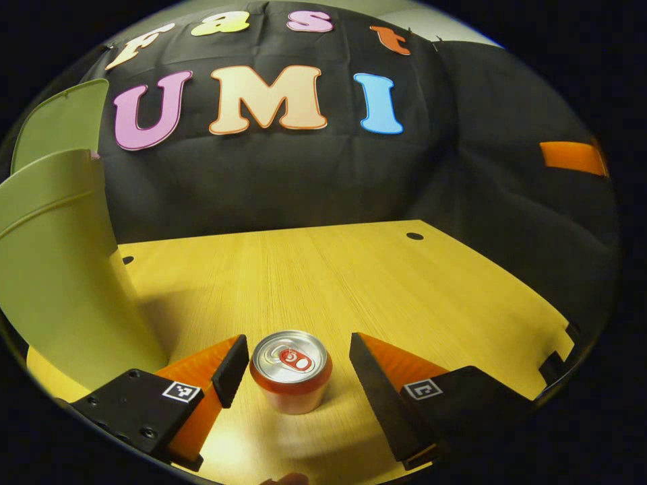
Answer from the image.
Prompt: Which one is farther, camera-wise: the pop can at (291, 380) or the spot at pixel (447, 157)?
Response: spot at pixel (447, 157)

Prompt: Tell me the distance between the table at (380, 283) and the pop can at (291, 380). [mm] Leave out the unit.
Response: 332

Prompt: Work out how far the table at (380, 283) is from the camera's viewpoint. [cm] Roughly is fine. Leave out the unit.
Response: 41

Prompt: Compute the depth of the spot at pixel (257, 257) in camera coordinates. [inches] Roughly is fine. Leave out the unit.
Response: 19

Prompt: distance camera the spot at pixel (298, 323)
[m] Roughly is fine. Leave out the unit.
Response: 0.30

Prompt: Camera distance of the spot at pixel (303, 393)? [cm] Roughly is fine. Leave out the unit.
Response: 11

